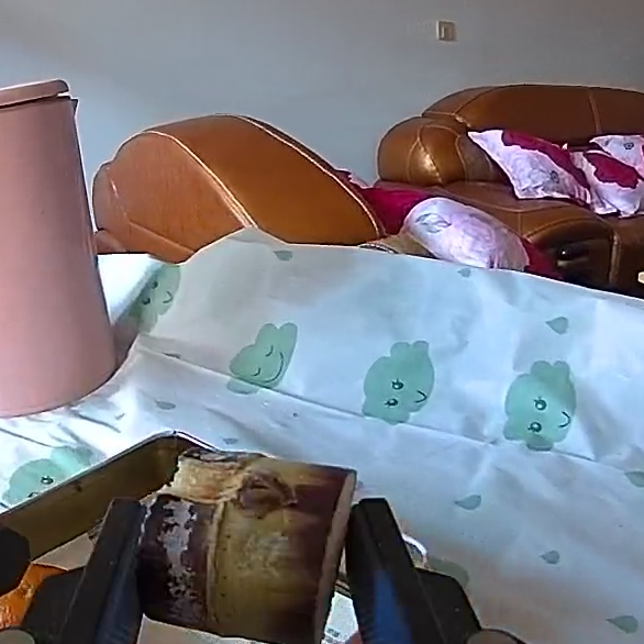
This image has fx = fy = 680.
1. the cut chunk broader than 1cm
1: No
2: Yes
2
